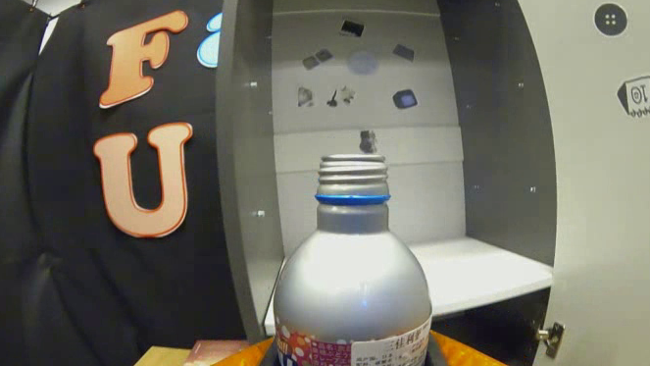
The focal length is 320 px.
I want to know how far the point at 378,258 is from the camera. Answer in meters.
About 0.104 m from the camera.
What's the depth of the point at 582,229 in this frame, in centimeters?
Looks like 25.2 cm.
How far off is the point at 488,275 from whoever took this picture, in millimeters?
The camera is 331 mm from the point at 488,275.
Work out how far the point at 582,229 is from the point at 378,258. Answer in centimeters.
Roughly 29.6 cm.
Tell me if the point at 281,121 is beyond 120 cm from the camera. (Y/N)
N.
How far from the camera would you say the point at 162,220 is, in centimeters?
Approximately 71.8 cm.
